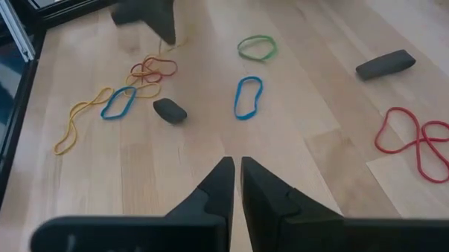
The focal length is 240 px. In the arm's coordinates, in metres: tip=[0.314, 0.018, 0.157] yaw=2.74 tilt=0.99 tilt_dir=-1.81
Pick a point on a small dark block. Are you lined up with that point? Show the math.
Small dark block: at (170, 111)
Where the gripper would land if it went straight down: (262, 243)
Error right in the picture: about -0.103 m
Error up in the picture: about 0.167 m
Picture right, in the arm's axes = (cos(yaw), sin(yaw)) = (cos(2.74), sin(2.74)) = (-0.920, 0.391)
Picture up, in the arm's axes = (-sin(yaw), cos(yaw)) = (-0.391, -0.920)
Move = error right * picture right + error up * picture up = -0.103 * (-0.920, 0.391) + 0.167 * (-0.391, -0.920) = (0.029, -0.194) m
Target = tip + move = (0.314, 0.018) + (0.029, -0.194) = (0.343, -0.176) m
Distance to move = sqrt(0.029^2 + (-0.194)^2) = 0.196 m
Lined up (within 0.02 m)? 0.196 >= 0.02, so no
